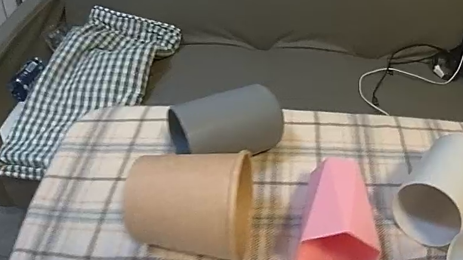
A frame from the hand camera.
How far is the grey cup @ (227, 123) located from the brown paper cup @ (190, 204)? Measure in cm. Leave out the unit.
10.4

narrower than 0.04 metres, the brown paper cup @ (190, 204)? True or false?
False

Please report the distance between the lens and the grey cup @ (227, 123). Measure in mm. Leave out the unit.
328

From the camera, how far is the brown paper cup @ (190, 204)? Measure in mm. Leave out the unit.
248

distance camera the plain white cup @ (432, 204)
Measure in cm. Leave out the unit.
33.4

